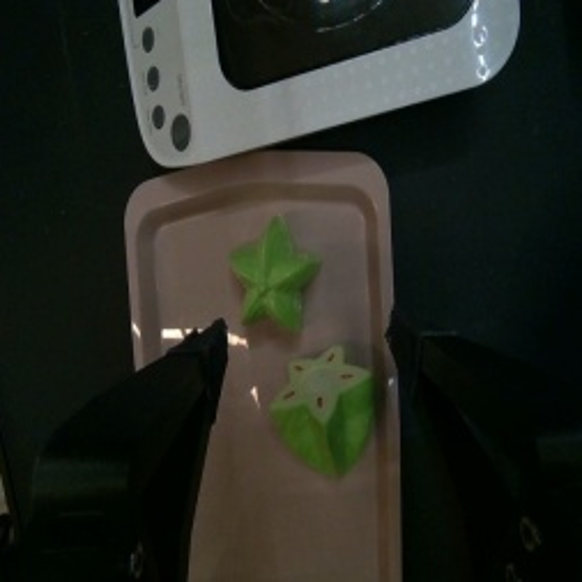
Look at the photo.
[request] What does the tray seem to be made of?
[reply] Smooth, shiny plastic.
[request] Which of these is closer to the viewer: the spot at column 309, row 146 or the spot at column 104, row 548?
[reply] The spot at column 104, row 548
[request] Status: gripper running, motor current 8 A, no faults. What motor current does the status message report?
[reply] 8 A
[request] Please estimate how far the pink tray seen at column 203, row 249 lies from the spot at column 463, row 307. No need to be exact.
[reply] 16 cm
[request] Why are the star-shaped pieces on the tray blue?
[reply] They're green, not blue.
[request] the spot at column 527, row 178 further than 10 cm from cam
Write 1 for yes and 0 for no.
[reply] 1
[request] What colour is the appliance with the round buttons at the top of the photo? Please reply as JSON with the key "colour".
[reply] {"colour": "white"}
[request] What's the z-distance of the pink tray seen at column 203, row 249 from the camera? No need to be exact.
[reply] 23 cm
